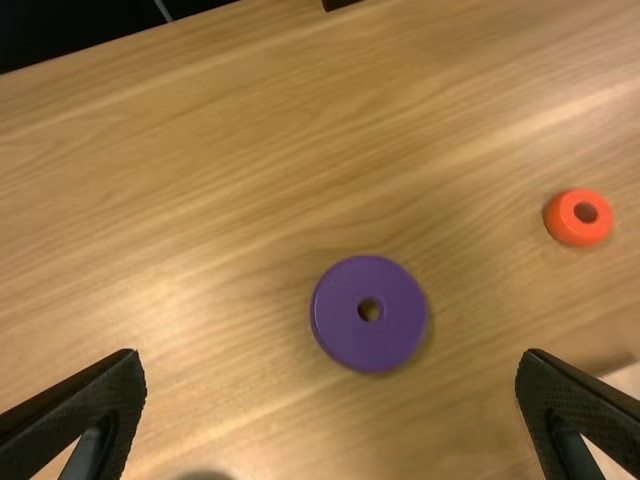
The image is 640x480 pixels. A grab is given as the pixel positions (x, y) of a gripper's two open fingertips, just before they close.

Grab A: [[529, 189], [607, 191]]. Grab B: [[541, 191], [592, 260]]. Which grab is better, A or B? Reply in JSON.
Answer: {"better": "B", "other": "slips"}

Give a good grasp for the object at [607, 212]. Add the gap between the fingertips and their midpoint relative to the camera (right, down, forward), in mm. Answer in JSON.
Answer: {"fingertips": [[542, 188], [603, 258]], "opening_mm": 66, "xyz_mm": [185, -12, 289]}

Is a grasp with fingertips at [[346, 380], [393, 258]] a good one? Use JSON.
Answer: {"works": true}

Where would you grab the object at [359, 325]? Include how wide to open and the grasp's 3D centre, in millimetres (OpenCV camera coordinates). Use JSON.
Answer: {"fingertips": [[311, 278], [423, 353]], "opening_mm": 90, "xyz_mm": [29, 52, 266]}

